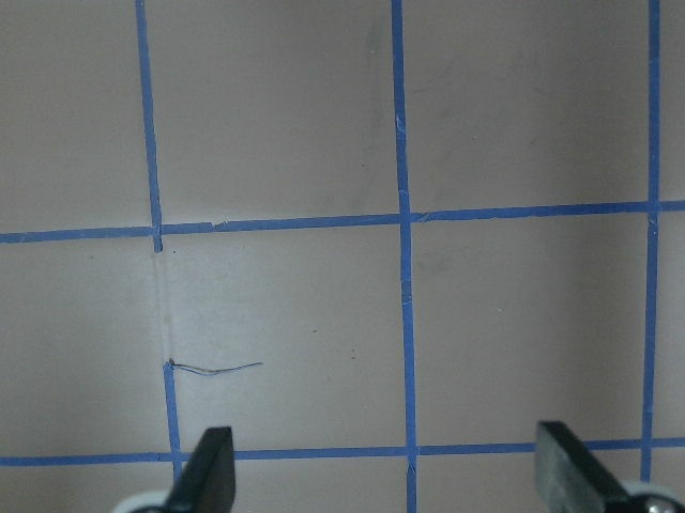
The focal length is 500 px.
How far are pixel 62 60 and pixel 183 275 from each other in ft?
0.768

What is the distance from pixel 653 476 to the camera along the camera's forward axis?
1.666ft

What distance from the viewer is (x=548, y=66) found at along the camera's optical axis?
45.8 centimetres

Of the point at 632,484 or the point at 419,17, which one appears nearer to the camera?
the point at 419,17

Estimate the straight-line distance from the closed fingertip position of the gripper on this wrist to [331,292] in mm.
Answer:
336

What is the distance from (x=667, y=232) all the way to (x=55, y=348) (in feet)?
2.034

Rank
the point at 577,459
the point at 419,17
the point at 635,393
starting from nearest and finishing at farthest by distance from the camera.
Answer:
the point at 577,459, the point at 419,17, the point at 635,393

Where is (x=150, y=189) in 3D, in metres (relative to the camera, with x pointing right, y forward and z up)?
(-0.189, 0.487, 0.067)

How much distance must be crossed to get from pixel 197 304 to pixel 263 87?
0.222 m

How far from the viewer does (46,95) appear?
477 millimetres

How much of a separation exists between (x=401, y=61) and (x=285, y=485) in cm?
44.3

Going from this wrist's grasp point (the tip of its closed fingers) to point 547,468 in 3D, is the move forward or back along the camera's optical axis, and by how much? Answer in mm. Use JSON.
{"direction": "back", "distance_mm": 23}

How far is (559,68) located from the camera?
0.458 metres

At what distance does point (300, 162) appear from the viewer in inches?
18.83

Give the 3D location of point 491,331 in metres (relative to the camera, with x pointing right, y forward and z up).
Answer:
(0.147, 0.494, -0.073)

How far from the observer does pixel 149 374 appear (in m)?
0.510

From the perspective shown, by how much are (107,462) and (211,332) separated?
18.1 centimetres

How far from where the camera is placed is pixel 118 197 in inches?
19.25

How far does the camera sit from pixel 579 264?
19.00 inches

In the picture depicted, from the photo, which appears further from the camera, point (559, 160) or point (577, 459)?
point (559, 160)

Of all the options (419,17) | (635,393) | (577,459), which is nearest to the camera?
(577,459)

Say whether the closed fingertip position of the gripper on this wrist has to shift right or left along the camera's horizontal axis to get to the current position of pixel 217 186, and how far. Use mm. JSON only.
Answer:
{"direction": "left", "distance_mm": 135}

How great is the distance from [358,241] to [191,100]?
0.683 ft

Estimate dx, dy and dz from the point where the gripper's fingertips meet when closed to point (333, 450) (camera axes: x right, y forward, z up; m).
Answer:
(-0.023, 0.356, -0.142)

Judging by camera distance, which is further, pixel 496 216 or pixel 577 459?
pixel 496 216

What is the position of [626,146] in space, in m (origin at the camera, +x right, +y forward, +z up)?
(0.266, 0.466, 0.105)

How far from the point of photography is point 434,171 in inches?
18.71
